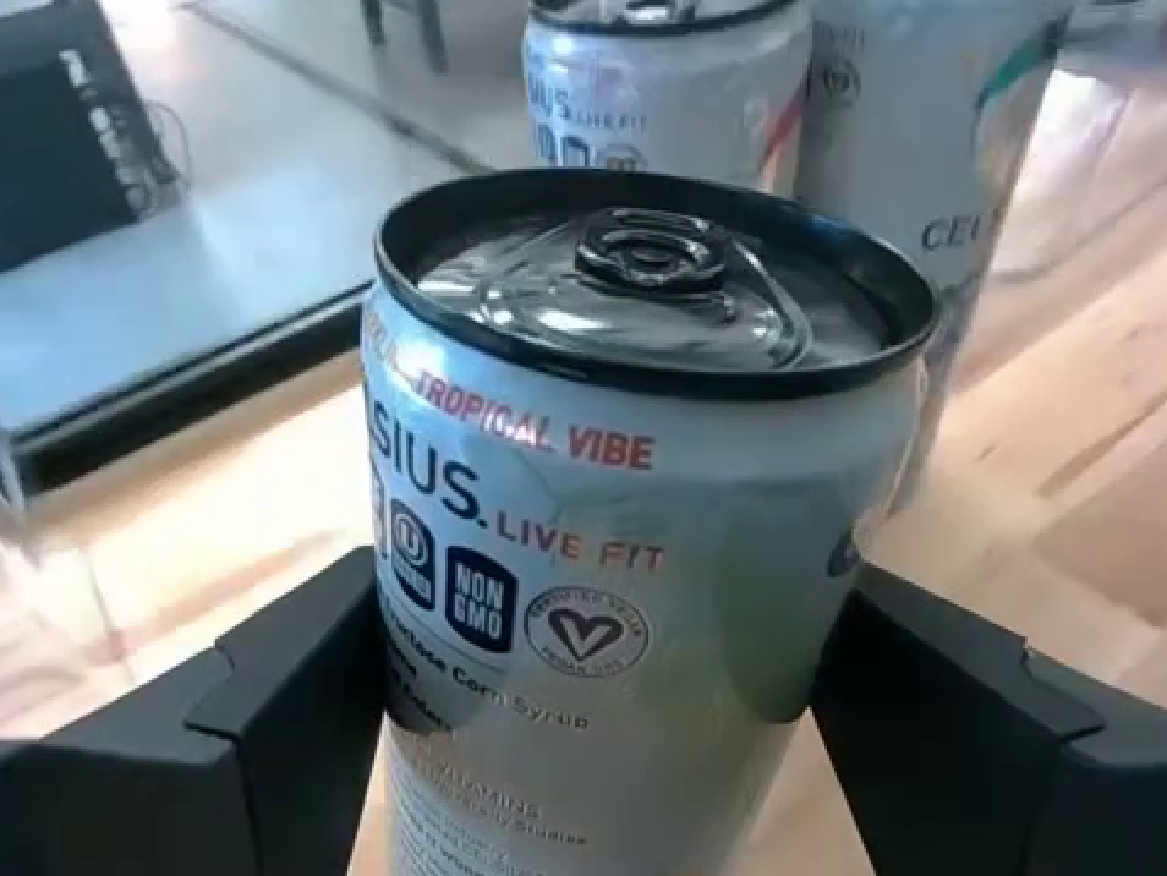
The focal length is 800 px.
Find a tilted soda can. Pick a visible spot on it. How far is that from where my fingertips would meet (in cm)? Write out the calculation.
Where the fingertips would meet: at (607, 586), depth ~ 11.0 cm
Tilted soda can: at (639, 490), depth ~ 6.1 cm
Forward = object depth - fingertip depth = 6.1 - 11.0 = -4.9 cm
Right of the fingertips ~ -0.2 cm
Down from the fingertips ~ -1.6 cm
Straight-line distance = sqrt(forward**2 + right**2 + down**2) = sqrt((-4.9)**2 + (-0.2)**2 + (-1.6)**2) = 5.2 cm
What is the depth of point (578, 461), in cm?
6.1
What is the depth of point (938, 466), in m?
0.263
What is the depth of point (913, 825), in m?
0.078
